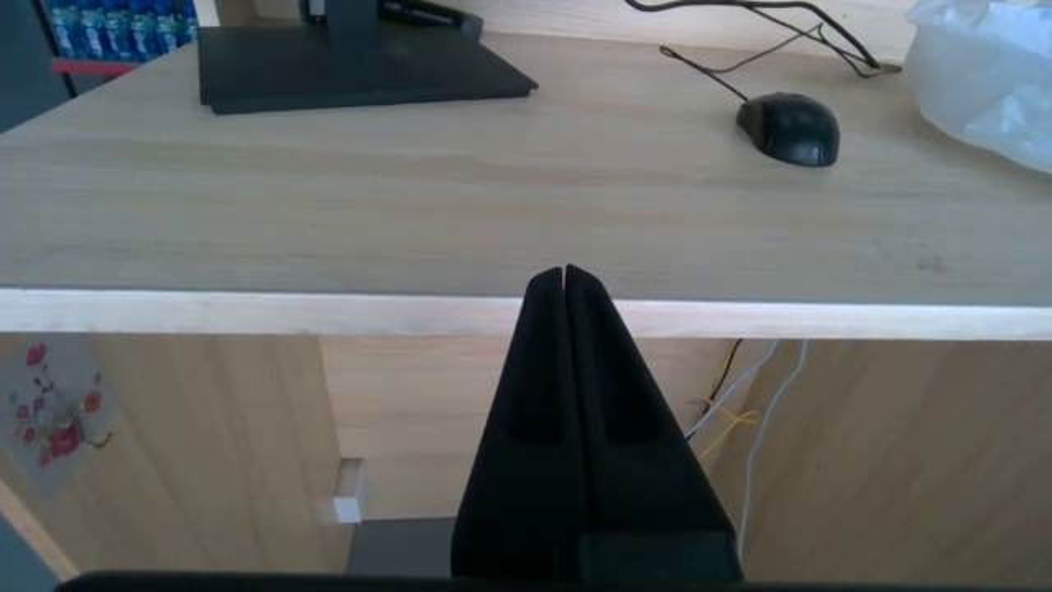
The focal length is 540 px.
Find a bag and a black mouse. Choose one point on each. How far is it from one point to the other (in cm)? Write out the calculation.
Bag: pixel (980, 50), depth ≈ 37.6 cm
Black mouse: pixel (786, 122), depth ≈ 34.6 cm
Gap across the image ≈ 17.3 cm
Depth gap = 37.6 - 34.6 = 3.0 cm
Distance = √(gap across the image² + depth gap²) = √(17.3² + 3.0²) = 17.6 cm
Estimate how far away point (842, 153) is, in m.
0.371
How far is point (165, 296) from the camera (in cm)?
20.5
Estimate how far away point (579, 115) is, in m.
0.391
